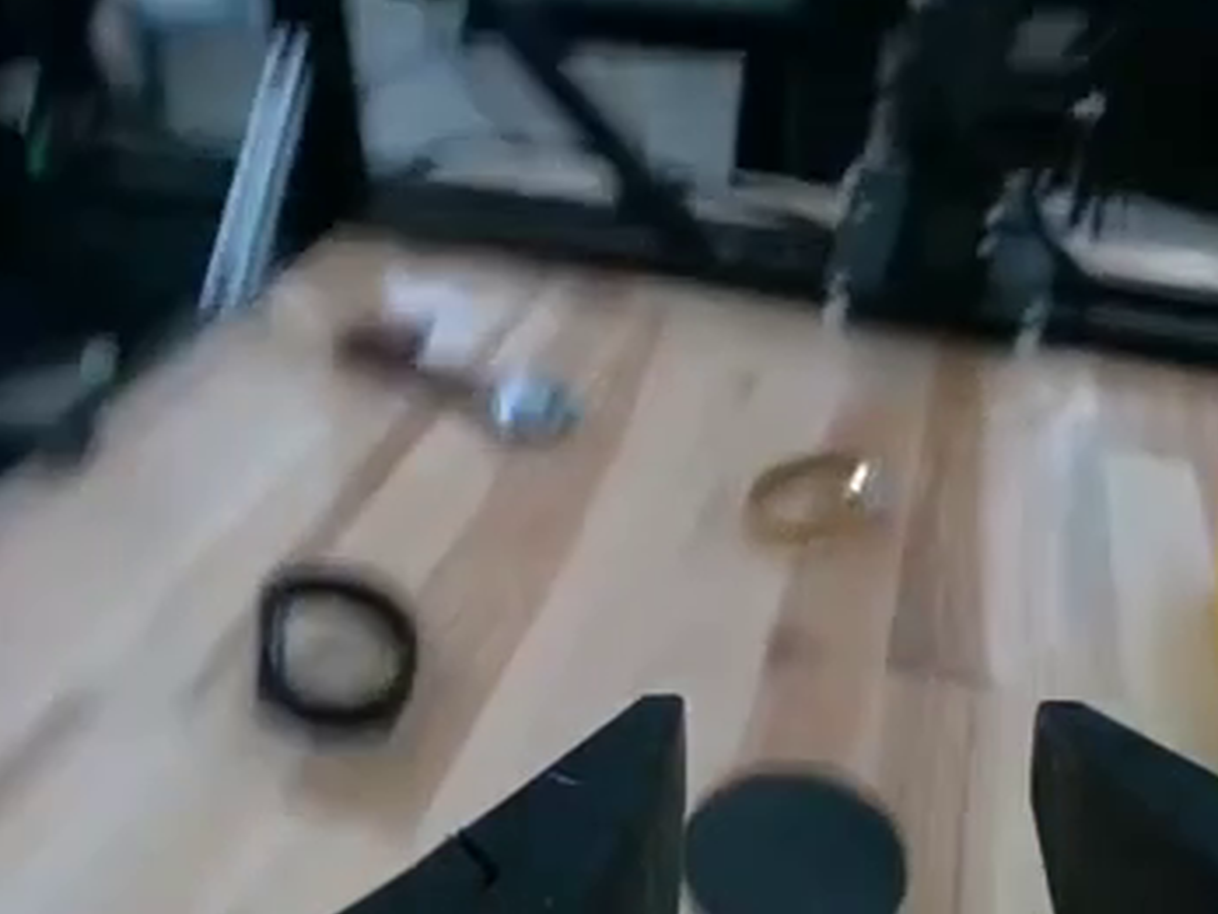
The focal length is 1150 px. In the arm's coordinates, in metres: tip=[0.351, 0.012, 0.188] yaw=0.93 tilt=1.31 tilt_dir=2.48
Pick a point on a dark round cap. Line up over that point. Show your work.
Dark round cap: at (796, 856)
Where the gripper would land: below the image
Gap right in the image ≈ 0.006 m
Gap up in the image ≈ 0.073 m
Image right, in the arm's axes = (cos(yaw), sin(yaw)) = (cos(0.93), sin(0.93)) = (0.598, 0.802)
Image up, in the arm's axes = (-sin(yaw), cos(yaw)) = (-0.802, 0.598)
Move = gap right × image right + gap up × image up = 0.006 × (0.598, 0.802) + 0.073 × (-0.802, 0.598) = (-0.055, 0.048) m
New position = tip + move = (0.351, 0.012) + (-0.055, 0.048) = (0.296, 0.060) m
Length of the move = √((-0.055)² + 0.048²) = 0.073 m
Already lined up (within 0.02 m)? 0.073 ≥ 0.02, so no
